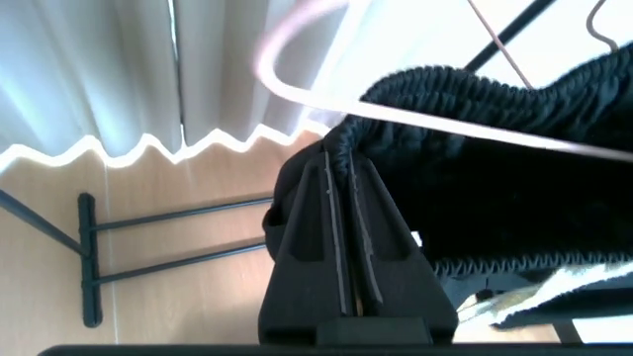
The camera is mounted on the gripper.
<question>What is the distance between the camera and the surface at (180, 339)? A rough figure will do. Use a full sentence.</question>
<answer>Along the camera's viewing axis, the surface at (180, 339) is 99 centimeters out.</answer>
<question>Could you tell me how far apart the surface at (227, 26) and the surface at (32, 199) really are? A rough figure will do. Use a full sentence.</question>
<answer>As the crow flies, the surface at (227, 26) to the surface at (32, 199) is 89 centimeters.</answer>
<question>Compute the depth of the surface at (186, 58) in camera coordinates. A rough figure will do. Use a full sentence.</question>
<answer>The distance between the camera and the surface at (186, 58) comes out to 82 centimeters.</answer>
